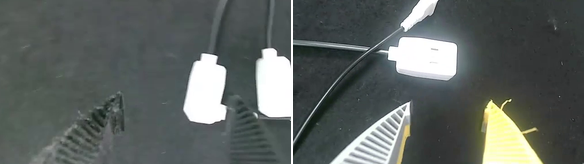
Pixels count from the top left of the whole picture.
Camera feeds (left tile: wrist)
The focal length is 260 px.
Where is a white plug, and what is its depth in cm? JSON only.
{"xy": [205, 91], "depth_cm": 21.7}
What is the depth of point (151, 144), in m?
0.244
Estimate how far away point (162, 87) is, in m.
0.239
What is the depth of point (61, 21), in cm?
22.7
